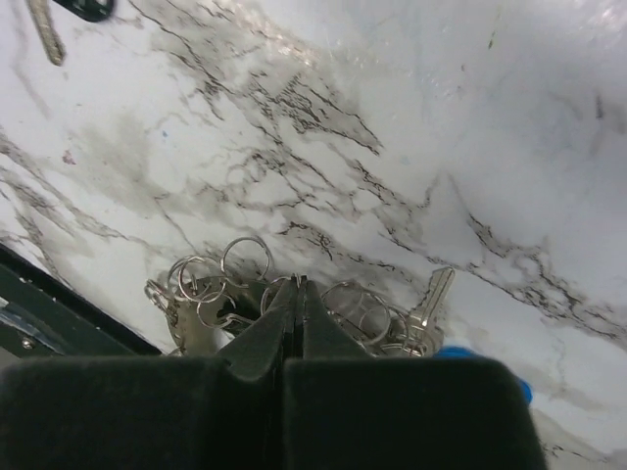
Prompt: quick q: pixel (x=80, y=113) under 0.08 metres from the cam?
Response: no

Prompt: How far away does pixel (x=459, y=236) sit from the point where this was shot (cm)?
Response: 14.3 centimetres

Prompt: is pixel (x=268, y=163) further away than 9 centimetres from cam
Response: yes

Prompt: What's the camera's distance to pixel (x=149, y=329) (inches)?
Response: 9.8 inches

